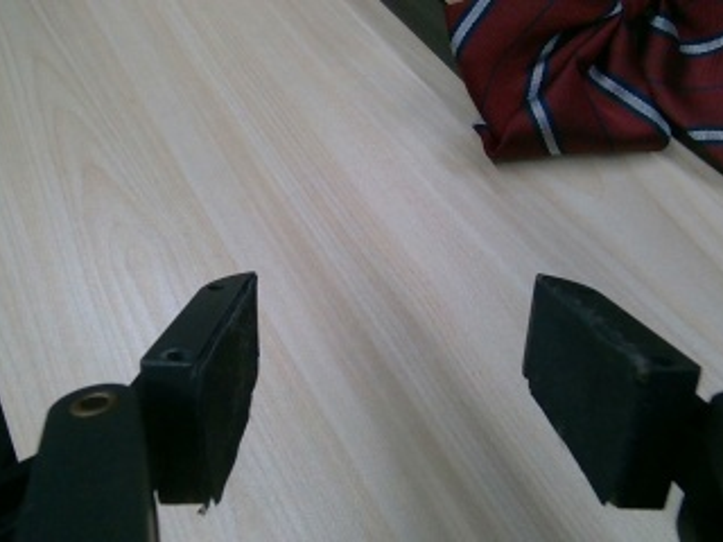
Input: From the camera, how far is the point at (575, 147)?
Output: It's about 188 millimeters away.
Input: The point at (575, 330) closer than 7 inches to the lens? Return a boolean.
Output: True
